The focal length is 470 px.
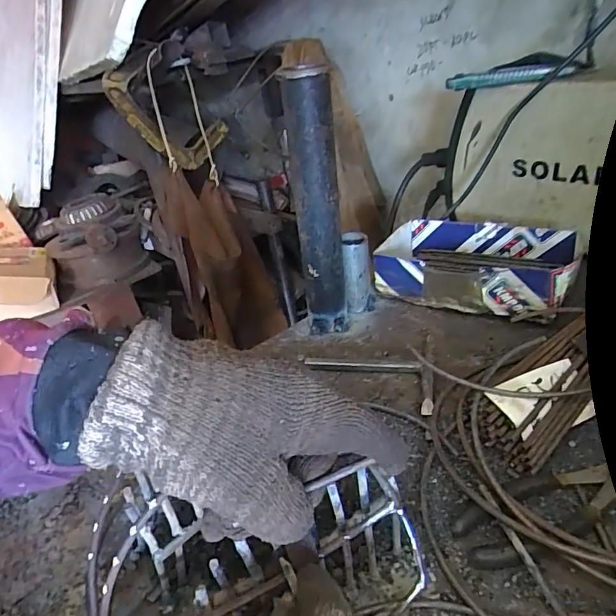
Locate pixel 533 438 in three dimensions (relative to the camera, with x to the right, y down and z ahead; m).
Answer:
(0.186, 0.107, 0.385)

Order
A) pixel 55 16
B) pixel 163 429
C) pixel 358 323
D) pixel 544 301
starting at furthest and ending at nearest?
pixel 55 16 → pixel 358 323 → pixel 544 301 → pixel 163 429

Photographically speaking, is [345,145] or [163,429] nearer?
[163,429]

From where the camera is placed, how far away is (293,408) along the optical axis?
0.733 feet

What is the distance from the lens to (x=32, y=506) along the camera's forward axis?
403 millimetres

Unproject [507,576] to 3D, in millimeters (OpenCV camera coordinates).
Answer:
(136, 182, 318)

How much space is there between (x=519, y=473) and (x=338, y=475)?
19.9 cm

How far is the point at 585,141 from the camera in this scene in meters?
0.60

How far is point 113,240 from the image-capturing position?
1.06 metres

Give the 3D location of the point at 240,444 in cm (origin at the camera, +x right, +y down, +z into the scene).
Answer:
(-3.0, 6.1, 20.8)

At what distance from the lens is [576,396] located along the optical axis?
1.362ft

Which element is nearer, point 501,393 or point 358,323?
point 501,393

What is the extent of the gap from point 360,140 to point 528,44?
0.41 m

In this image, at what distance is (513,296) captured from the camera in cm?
54.3

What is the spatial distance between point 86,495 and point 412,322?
39.9cm

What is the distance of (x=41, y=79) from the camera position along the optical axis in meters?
1.27

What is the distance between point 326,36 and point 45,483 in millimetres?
1228

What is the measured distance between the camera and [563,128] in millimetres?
615

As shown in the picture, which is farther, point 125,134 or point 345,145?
point 125,134

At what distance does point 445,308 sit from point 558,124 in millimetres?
289

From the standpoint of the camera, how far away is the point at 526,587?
0.31 meters

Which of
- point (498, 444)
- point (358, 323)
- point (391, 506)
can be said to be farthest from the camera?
point (358, 323)

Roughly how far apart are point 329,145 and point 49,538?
428 mm
